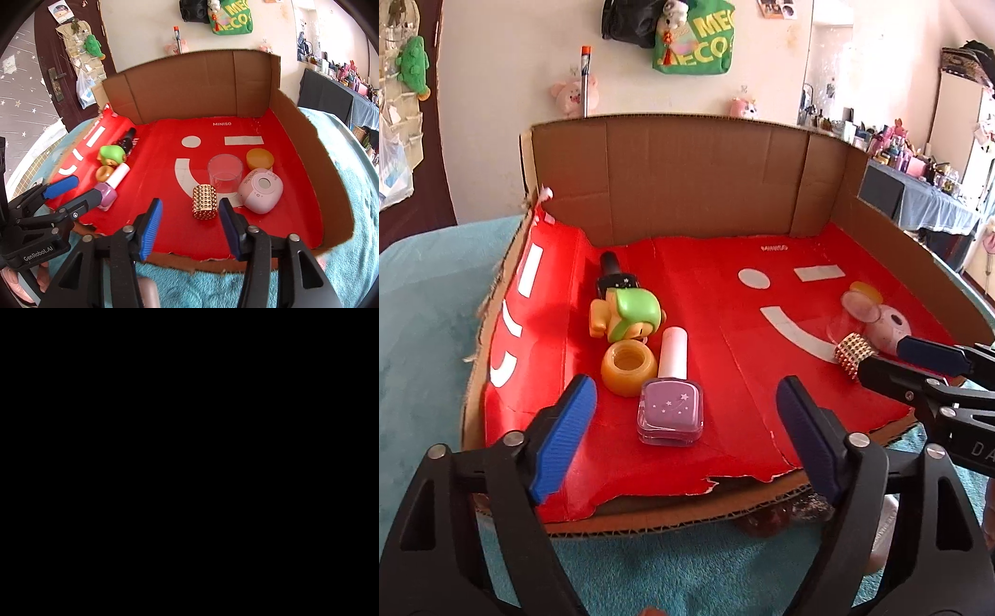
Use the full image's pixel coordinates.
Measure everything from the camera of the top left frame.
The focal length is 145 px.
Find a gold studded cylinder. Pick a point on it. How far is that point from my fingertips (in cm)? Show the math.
Where the fingertips would meet: at (191, 204), depth ≈ 12.9 cm
Gold studded cylinder: at (205, 201), depth ≈ 13.5 cm
Ahead = object depth - fingertip depth = 13.5 - 12.9 = 0.6 cm
Right of the fingertips ≈ 1.4 cm
Down from the fingertips ≈ -0.1 cm
Distance = sqrt(ahead^2 + right^2 + down^2) = sqrt(0.6^2 + 1.4^2 + (-0.1)^2) = 1.5 cm
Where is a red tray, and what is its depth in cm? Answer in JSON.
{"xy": [161, 147], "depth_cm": 24.0}
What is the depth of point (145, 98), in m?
0.271
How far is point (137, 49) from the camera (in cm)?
93.9
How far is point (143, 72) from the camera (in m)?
0.227
